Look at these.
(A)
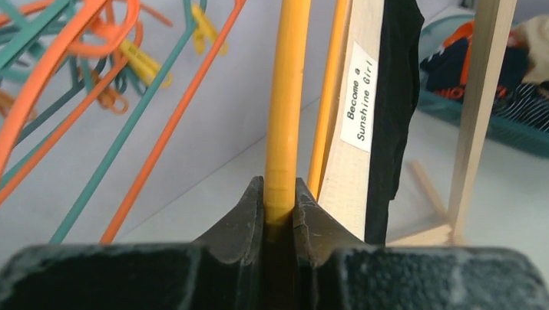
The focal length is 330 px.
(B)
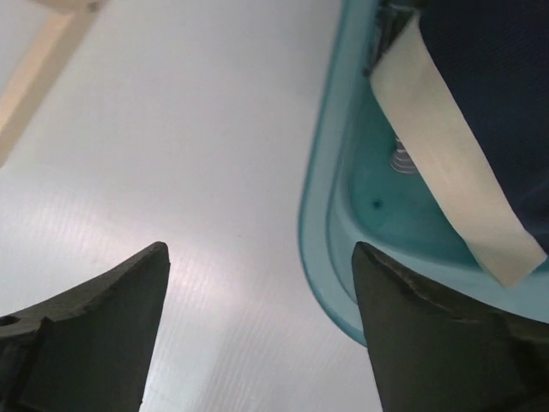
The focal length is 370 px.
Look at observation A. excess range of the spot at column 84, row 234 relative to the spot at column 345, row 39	18.2 in
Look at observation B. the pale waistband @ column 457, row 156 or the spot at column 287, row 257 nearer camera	the pale waistband @ column 457, row 156
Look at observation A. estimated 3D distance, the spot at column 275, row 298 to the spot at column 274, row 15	23.3 in
